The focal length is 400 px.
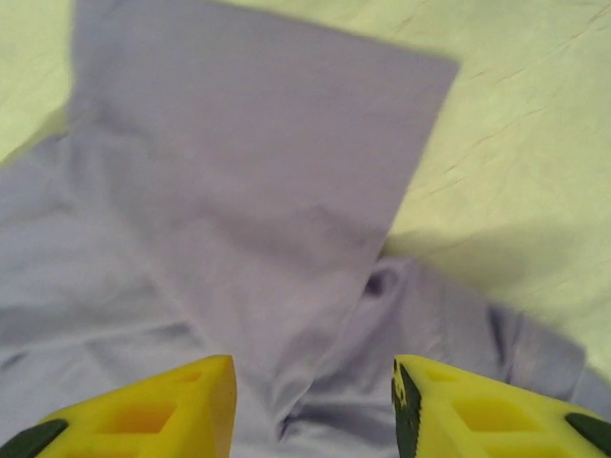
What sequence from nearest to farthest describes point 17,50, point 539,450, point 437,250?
point 539,450
point 437,250
point 17,50

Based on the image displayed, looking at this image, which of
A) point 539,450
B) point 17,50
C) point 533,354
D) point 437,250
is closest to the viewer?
point 539,450

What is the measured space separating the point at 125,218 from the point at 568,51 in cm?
23.2

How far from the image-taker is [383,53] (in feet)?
0.58

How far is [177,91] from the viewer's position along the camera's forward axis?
20.5 centimetres

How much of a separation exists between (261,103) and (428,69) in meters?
0.08

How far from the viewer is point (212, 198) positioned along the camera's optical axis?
0.703 feet

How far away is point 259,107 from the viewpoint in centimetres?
19.6

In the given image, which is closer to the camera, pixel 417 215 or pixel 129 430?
pixel 129 430

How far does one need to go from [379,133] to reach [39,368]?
28.0 cm

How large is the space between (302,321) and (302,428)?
2.68 inches

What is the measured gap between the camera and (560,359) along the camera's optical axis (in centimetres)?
16.3

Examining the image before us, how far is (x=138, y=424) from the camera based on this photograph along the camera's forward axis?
0.240ft

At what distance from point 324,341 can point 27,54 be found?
9.12 inches

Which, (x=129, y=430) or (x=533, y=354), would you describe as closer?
(x=129, y=430)

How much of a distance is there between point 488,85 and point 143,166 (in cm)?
17.8

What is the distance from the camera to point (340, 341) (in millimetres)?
214

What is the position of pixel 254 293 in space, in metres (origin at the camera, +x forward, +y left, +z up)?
(0.221, 0.028, -0.035)

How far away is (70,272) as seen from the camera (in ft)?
0.83

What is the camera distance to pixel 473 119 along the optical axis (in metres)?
0.17

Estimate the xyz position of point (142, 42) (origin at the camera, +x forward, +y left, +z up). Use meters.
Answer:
(0.204, 0.084, 0.096)

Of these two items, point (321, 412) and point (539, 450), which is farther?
point (321, 412)

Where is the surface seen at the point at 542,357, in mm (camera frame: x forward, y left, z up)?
(165, -98, -53)
